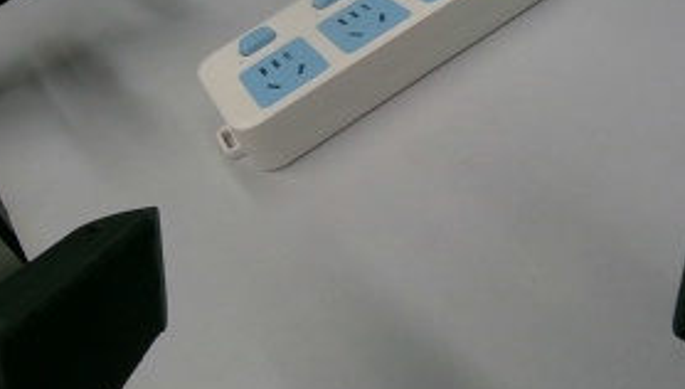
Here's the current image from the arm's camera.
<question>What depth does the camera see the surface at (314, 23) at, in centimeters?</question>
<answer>around 24.6 centimeters</answer>
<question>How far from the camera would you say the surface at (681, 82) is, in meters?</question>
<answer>around 0.191 meters</answer>
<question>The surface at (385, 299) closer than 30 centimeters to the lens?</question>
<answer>yes</answer>
